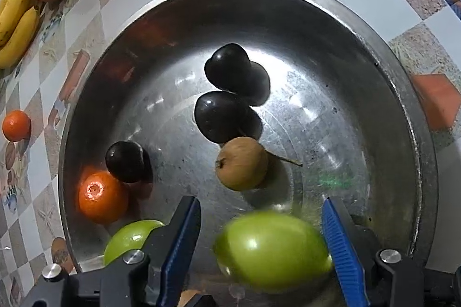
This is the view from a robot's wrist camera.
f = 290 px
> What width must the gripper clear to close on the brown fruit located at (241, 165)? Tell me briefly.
The estimated width of the brown fruit located at (241, 165) is 1.0 in.
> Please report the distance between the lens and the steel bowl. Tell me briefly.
The range from the camera to the steel bowl is 5.4 in.
